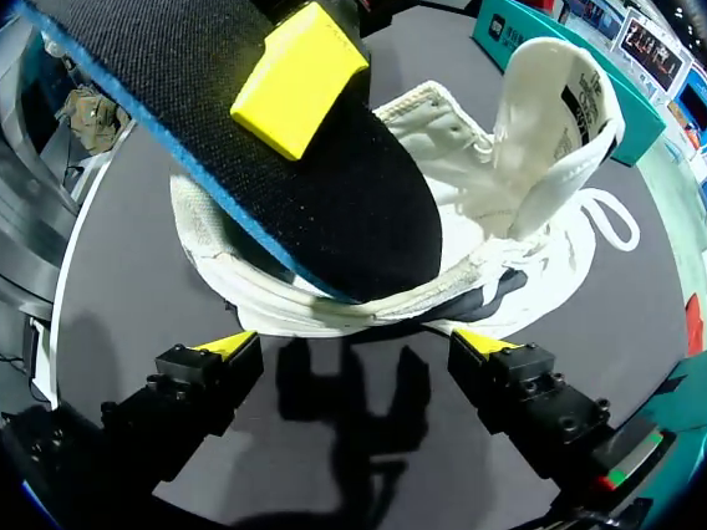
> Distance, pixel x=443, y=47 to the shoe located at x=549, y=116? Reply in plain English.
Roughly 44.7 centimeters in a straight line.
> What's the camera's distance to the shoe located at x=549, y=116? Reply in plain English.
About 7.0 centimeters from the camera.
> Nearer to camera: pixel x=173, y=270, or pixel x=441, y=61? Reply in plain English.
Pixel x=173, y=270 is closer to the camera.
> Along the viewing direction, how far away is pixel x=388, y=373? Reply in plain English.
It's about 16.4 centimeters away.
